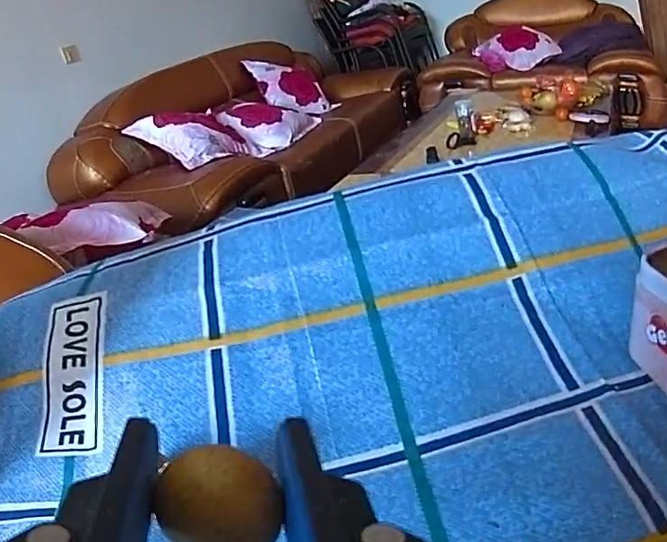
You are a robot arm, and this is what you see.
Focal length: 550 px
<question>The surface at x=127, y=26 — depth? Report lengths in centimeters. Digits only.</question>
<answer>257.2</answer>
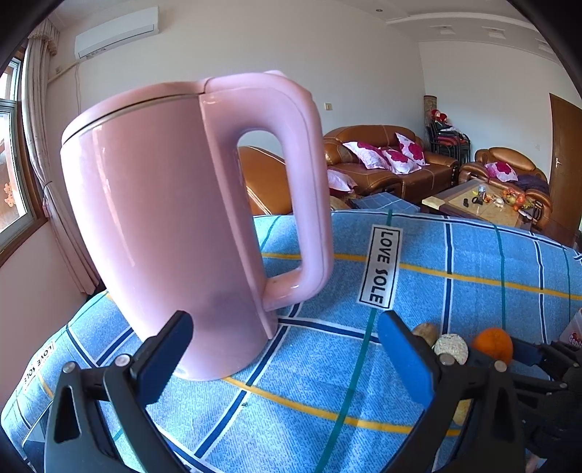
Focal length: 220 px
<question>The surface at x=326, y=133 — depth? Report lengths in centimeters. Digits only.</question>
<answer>225.8</answer>
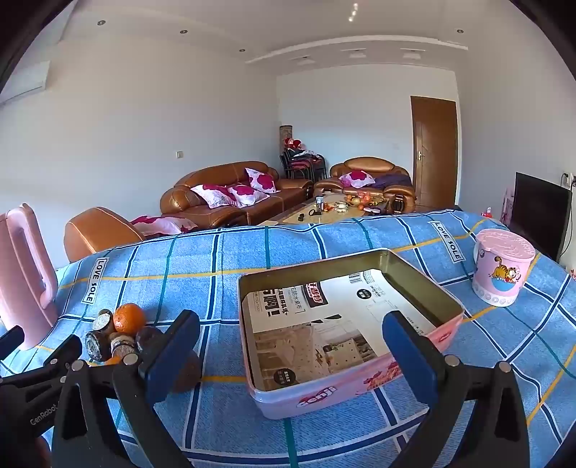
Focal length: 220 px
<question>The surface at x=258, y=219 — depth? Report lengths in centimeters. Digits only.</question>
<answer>227.6</answer>
